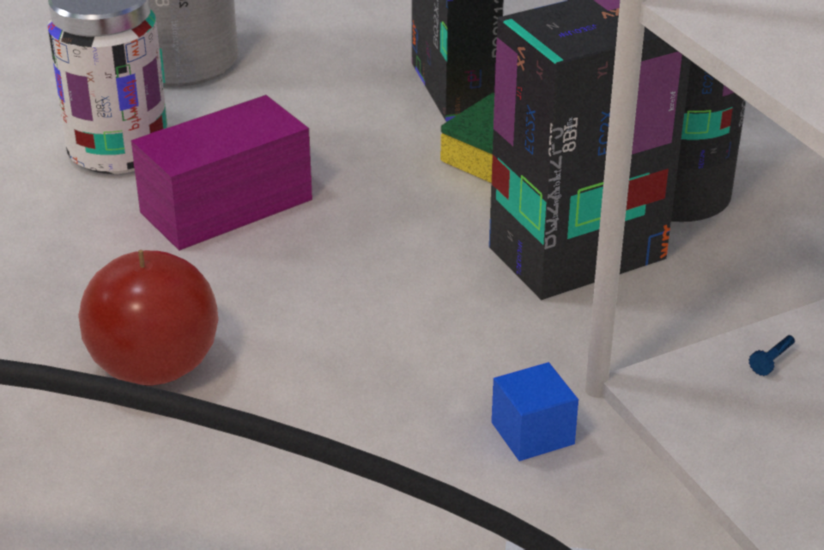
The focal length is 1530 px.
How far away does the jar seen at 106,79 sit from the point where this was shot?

98 cm

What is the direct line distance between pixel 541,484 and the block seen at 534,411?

4 cm

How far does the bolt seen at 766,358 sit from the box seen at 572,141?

16 cm

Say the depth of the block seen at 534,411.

79 cm

